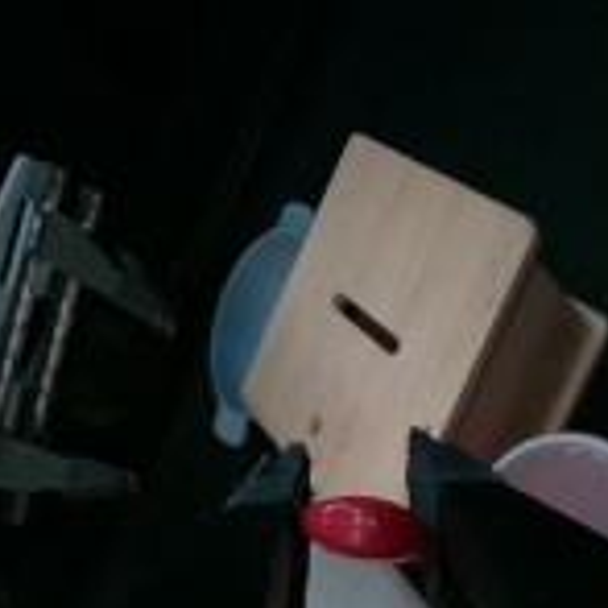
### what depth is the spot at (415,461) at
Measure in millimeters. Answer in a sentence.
Measured from the camera, the spot at (415,461) is 133 mm away.

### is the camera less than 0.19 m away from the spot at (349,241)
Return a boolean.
false

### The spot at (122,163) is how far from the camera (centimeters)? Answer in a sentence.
In this image, the depth of the spot at (122,163) is roughly 71.8 cm.

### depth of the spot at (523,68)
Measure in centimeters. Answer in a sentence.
Relative to the camera, the spot at (523,68) sits at a depth of 48.8 cm.

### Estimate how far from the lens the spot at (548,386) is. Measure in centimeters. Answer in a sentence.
The camera is separated from the spot at (548,386) by 38.2 cm.

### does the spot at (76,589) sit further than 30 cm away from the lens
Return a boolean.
true

